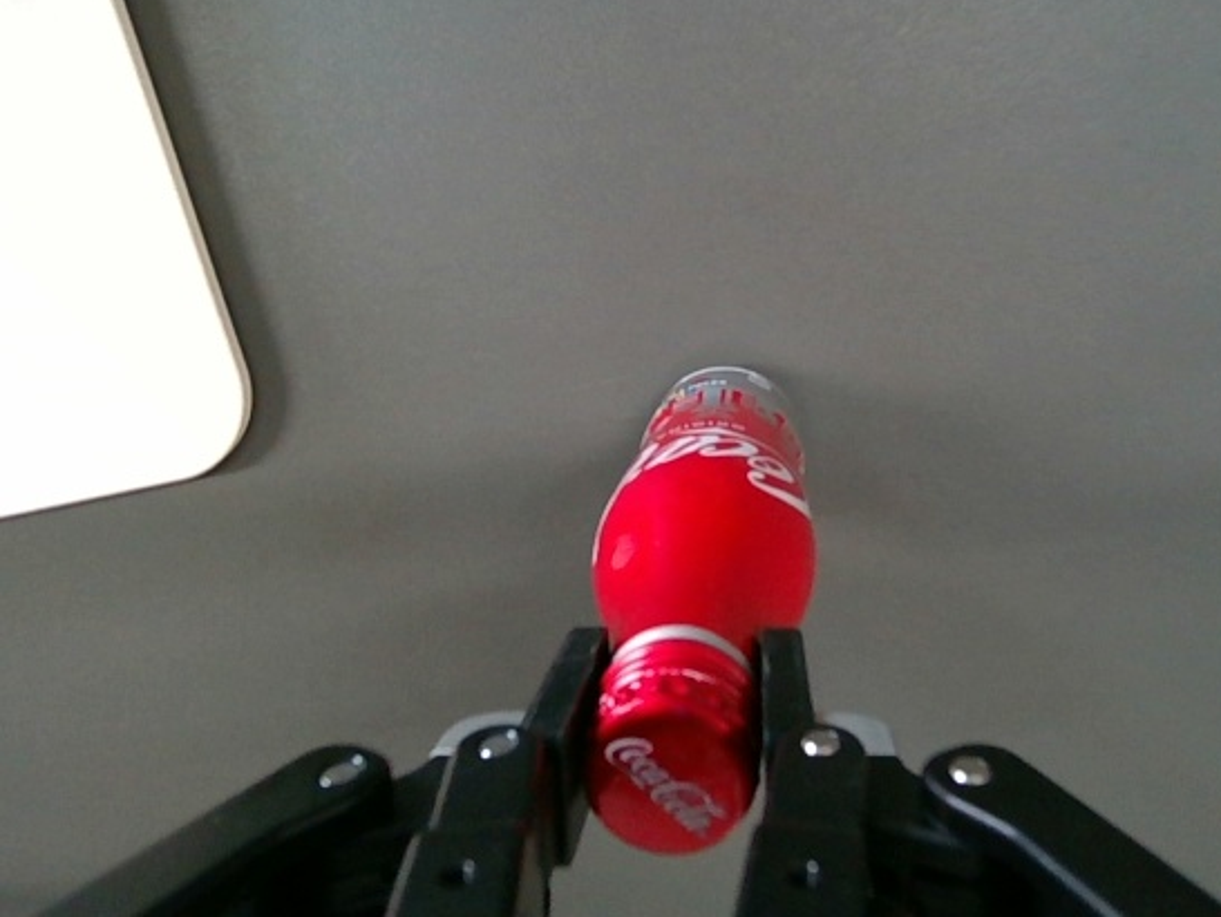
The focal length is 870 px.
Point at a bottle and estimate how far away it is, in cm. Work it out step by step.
Position in the image: (703, 558)
Opposite edges: (601, 608), (804, 612)
Span in pixels = √((804 − 601)² + (612 − 608)²) = 203 px
Physical span ≈ 4.0 cm
Distance from the camera = focal length × physical span / span in pixels = 870 × 4.0 / 203 = 17.1 cm
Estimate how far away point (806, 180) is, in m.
0.29
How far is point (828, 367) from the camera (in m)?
0.30
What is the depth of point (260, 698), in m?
0.34
